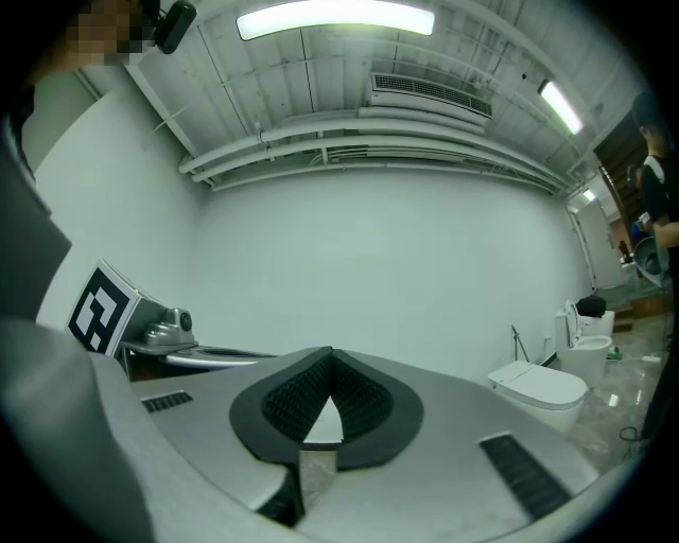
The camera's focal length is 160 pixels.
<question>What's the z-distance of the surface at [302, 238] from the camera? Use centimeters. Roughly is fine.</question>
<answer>129 centimeters</answer>
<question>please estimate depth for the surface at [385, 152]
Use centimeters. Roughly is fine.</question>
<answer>136 centimeters</answer>
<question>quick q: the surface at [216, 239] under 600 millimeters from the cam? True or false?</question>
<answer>false</answer>
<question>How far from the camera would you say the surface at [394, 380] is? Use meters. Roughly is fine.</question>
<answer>0.06 meters</answer>
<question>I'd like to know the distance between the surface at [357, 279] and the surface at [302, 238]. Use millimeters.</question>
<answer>553 millimeters</answer>
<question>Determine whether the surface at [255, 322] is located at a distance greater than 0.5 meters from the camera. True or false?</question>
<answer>true</answer>
